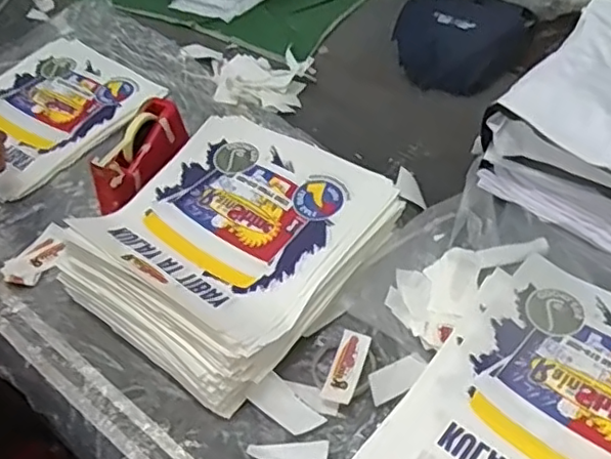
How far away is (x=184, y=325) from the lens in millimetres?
832

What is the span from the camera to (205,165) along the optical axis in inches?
41.65

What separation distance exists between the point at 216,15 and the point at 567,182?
0.861 meters

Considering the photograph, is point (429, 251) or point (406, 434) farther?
point (429, 251)

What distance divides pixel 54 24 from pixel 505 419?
1.270 m

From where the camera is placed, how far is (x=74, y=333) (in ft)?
2.977

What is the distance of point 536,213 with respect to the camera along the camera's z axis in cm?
98.0

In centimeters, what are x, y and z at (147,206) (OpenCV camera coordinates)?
(-24.5, -3.6, 100.0)

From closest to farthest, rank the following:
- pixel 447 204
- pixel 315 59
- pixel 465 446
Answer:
pixel 465 446
pixel 447 204
pixel 315 59

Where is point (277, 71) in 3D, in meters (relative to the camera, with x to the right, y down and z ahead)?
(-0.056, -0.318, 1.292)

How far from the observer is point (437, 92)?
1.221 metres

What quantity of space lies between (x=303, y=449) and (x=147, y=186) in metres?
0.485

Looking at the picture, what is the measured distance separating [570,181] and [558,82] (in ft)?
0.478

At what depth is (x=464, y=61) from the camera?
122.6 cm

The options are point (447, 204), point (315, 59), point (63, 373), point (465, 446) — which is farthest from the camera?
point (315, 59)

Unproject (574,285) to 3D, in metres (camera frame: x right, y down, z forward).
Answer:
(0.368, 0.076, 0.876)

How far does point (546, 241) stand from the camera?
0.936m

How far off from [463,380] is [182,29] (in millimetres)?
989

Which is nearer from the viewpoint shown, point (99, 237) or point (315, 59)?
point (99, 237)

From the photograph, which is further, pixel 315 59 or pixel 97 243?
pixel 315 59

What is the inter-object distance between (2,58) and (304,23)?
0.725 meters

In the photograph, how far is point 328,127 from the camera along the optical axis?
118.5 cm

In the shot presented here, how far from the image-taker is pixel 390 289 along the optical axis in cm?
89.7
